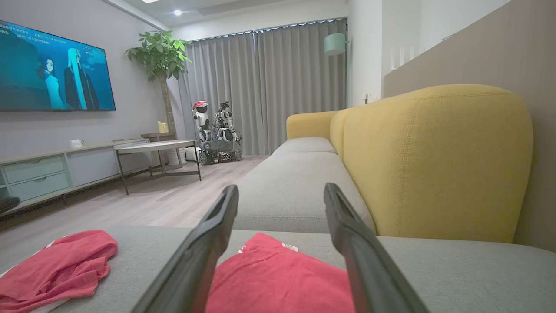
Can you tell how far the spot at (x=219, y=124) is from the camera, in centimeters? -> 356.6
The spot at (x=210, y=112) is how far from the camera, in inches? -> 155.0
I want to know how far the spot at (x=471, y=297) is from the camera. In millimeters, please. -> 266
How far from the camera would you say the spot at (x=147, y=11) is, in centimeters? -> 313.4
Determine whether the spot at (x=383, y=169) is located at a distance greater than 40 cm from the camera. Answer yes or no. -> yes
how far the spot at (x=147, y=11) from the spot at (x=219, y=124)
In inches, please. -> 76.9
